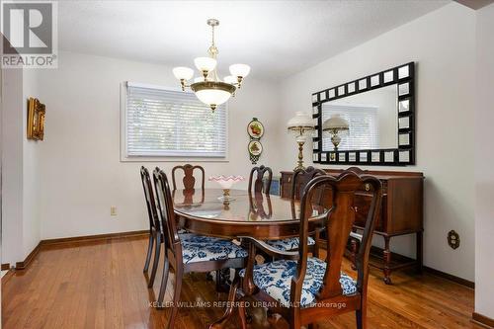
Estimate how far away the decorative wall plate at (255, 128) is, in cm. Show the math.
Edges: (255, 117), (255, 139)
True size ≈ 36.1 cm
Size in the image = 139 - 117 = 22 px
Focal length ≈ 300 px
Depth = focal length · true size / size in the image = 300 · 36.1 / 22 = 492.3 cm
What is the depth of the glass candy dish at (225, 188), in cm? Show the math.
Edges: (209, 179), (243, 179)
True size ≈ 27.5 cm
Size in the image = 243 - 209 = 34 px
Depth = focal length · true size / size in the image = 300 · 27.5 / 34 = 242.6 cm
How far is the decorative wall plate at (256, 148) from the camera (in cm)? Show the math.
Edges: (255, 140), (255, 155)
True size ≈ 25.3 cm
Size in the image = 155 - 140 = 15 px
Depth = focal length · true size / size in the image = 300 · 25.3 / 15 = 506.0 cm
